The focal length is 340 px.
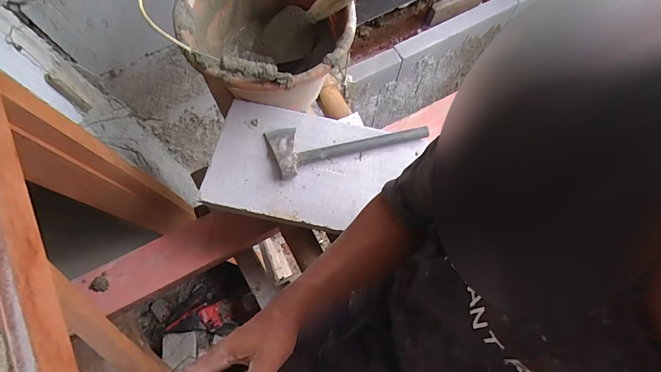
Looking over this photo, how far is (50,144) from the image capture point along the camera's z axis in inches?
19.93

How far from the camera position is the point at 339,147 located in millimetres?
589

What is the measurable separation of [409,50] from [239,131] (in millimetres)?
1030

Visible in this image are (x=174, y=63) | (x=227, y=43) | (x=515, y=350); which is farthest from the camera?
(x=174, y=63)

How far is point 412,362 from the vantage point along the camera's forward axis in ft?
1.283

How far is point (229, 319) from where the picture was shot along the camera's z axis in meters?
2.133

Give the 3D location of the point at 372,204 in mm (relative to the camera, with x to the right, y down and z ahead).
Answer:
(53, 23, 425)

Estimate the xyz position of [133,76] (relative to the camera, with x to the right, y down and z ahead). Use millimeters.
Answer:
(-484, -270, 832)

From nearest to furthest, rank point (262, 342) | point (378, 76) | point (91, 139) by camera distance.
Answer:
point (262, 342) → point (91, 139) → point (378, 76)

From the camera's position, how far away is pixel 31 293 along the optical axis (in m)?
0.304

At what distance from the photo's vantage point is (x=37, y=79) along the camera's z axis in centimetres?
57.3

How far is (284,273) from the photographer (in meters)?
1.453

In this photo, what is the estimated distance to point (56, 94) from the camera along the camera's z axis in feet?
1.973

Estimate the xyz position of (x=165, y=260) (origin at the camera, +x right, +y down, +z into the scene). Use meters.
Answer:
(-0.322, 0.147, 0.662)

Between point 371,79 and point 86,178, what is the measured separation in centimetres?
105.8

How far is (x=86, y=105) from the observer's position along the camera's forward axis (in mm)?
654

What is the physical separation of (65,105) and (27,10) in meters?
0.187

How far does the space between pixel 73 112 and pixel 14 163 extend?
0.321 metres

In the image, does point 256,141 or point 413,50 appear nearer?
point 256,141

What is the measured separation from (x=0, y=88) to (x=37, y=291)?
0.273 metres

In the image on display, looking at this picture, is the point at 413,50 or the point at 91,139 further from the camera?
the point at 413,50

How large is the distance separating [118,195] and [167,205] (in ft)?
0.425

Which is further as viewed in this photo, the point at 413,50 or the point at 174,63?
the point at 413,50
